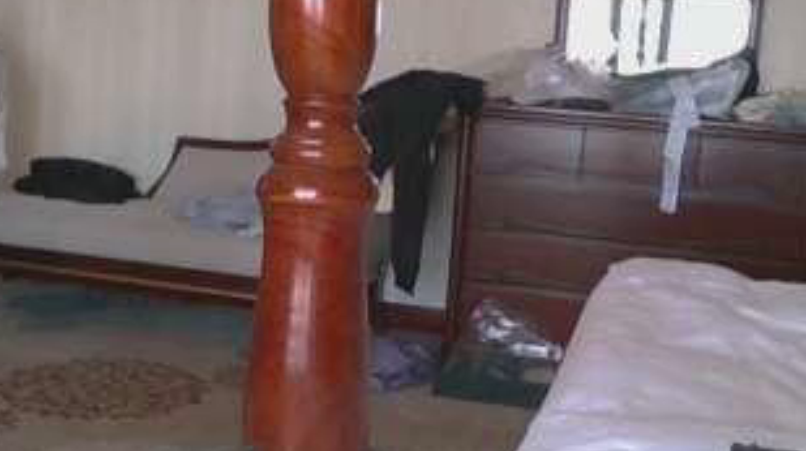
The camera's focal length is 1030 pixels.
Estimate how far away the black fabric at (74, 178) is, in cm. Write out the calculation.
Physical size ≈ 40.1 cm
Opposite edges: (31, 173), (137, 187)
Apparent size = √((137 − 31)² + (187 − 173)²) = 107 px
Depth = focal length × physical size / apparent size = 1030 × 40.1 / 107 = 386.0 cm
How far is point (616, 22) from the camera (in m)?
3.641
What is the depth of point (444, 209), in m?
3.554
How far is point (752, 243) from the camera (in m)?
3.194
